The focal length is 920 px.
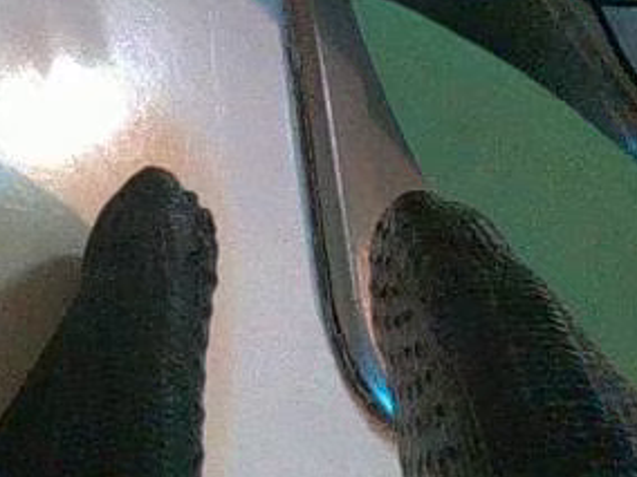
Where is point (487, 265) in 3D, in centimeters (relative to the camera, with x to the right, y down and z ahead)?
(1.5, 0.2, 8.3)

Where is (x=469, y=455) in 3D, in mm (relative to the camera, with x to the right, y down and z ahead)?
(11, 16, 69)

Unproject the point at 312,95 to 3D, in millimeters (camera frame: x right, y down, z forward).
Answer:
(-2, -29, 183)

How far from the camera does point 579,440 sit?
0.07 m

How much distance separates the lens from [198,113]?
14.9cm

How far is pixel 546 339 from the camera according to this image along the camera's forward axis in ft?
0.24

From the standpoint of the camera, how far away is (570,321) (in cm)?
7.8

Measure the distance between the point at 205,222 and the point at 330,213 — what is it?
60 mm

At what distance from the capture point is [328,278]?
0.16 meters

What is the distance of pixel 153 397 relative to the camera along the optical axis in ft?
0.23

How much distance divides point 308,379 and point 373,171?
5.8cm

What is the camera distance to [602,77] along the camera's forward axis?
2.007 ft

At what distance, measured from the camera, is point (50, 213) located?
11.0cm

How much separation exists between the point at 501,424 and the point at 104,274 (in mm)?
39

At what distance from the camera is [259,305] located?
0.14 m
